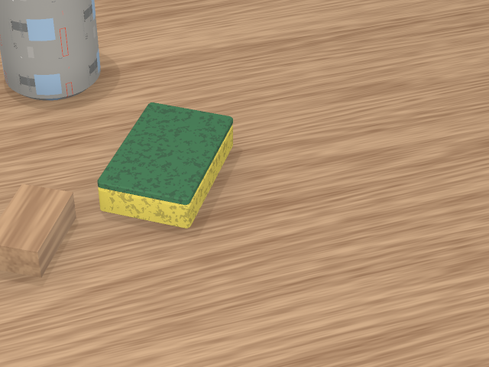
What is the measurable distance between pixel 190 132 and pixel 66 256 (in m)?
0.14

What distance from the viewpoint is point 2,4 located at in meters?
0.86

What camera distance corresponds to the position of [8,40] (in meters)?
0.88

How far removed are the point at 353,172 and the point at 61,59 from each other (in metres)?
0.27

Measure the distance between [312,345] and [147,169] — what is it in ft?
0.64

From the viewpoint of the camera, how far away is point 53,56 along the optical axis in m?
0.88

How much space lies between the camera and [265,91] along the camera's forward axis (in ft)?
3.06

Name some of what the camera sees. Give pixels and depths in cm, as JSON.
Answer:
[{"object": "sponge", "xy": [166, 165], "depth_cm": 79.8}]

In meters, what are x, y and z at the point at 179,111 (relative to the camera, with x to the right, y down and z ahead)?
(-0.053, -0.059, 0.855)

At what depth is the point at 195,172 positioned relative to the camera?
79.1 cm

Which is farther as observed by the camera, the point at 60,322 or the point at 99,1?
the point at 99,1

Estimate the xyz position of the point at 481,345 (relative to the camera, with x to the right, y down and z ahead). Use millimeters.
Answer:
(157, 108, 696)

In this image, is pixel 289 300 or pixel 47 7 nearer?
pixel 289 300

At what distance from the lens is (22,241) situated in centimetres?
73.6

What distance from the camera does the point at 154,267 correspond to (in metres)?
0.75

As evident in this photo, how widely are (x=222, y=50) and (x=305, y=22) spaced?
9.5 centimetres

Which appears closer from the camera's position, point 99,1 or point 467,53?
point 467,53

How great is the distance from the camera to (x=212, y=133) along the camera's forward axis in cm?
83.1
